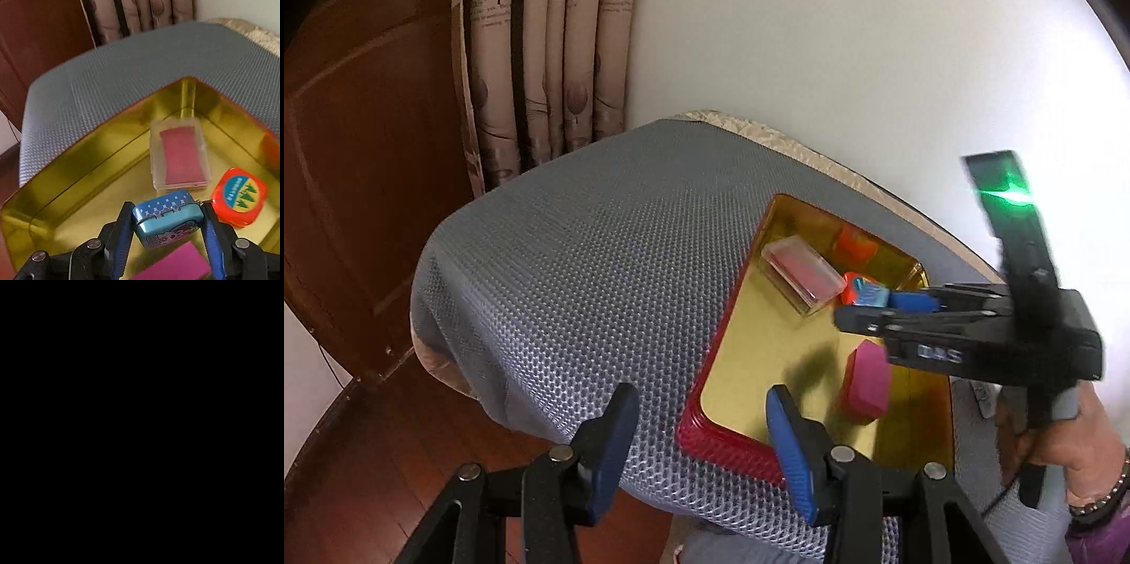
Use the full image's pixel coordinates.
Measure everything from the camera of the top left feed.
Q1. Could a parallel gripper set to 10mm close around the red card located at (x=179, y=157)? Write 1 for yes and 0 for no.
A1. 0

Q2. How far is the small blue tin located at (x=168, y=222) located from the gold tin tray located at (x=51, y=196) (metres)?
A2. Around 0.121m

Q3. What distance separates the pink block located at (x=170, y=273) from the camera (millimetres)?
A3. Around 121mm

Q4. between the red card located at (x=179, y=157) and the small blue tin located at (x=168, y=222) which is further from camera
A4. The red card

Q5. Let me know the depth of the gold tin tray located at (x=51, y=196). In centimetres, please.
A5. Around 15.2cm

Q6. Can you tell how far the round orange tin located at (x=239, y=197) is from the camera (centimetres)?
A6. Around 14.2cm

